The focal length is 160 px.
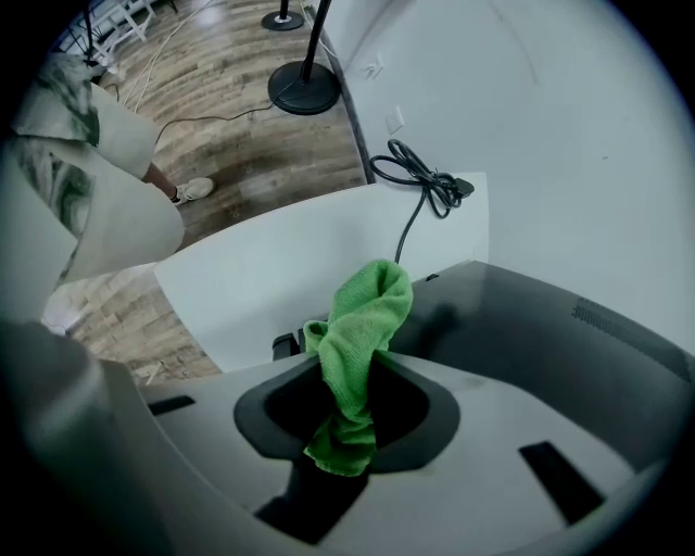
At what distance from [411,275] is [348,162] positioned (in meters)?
0.934

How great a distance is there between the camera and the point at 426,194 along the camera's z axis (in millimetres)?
228

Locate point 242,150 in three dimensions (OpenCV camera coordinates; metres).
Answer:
(-0.573, -0.669, 0.669)

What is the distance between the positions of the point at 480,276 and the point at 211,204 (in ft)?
3.748

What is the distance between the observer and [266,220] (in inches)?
6.80

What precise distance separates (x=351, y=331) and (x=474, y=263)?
1.029 feet

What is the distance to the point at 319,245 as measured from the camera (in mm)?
202

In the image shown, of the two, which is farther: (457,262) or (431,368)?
(457,262)

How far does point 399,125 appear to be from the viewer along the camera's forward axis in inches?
20.94

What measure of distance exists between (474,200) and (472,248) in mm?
106

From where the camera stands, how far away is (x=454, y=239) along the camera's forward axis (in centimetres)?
28.6

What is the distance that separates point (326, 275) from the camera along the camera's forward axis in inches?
8.51

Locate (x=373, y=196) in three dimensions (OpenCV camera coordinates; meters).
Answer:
(0.033, -0.104, 0.206)

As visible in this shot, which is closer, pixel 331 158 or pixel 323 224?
pixel 323 224

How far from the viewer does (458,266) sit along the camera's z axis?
0.949ft

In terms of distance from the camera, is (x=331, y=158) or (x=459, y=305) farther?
(x=331, y=158)

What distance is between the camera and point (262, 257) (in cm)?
18.1

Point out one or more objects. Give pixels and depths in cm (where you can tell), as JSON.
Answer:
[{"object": "black coiled power cord", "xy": [430, 179]}, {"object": "green terry cloth", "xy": [364, 321], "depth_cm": 9.9}]
